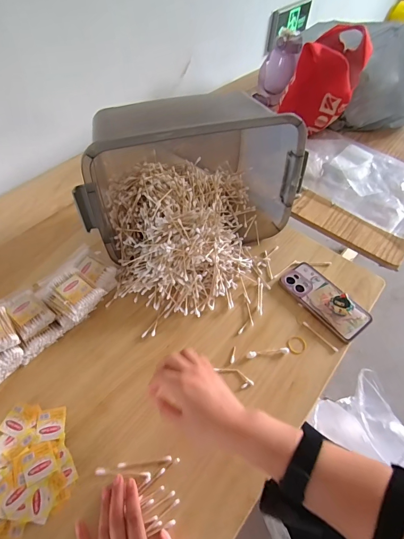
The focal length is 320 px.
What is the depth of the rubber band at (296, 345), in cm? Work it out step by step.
Edges: (286, 345), (306, 345)
Physical span parallel to the image plane ≈ 3.4 cm
Apparent span = 306 - 286 = 20 px
Distance = focal length · physical span / apparent span = 320 · 3.4 / 20 = 54.4 cm
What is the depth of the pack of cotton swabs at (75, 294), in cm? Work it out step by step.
Edges: (57, 319), (91, 284)
Physical span parallel to the image plane ≈ 8.0 cm
Apparent span = √((91 - 57)² + (319 - 284)²) = 49 px
Distance = focal length · physical span / apparent span = 320 · 8.0 / 49 = 52.2 cm
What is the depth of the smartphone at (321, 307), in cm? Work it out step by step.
Edges: (288, 269), (360, 333)
Physical span parallel to the image plane ≈ 17.6 cm
Apparent span = √((360 - 288)² + (333 - 269)²) = 96 px
Distance = focal length · physical span / apparent span = 320 · 17.6 / 96 = 58.7 cm
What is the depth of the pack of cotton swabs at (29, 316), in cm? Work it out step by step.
Edges: (16, 294), (40, 333)
Physical span parallel to the image plane ≈ 7.3 cm
Apparent span = √((40 - 16)² + (333 - 294)²) = 46 px
Distance = focal length · physical span / apparent span = 320 · 7.3 / 46 = 50.8 cm
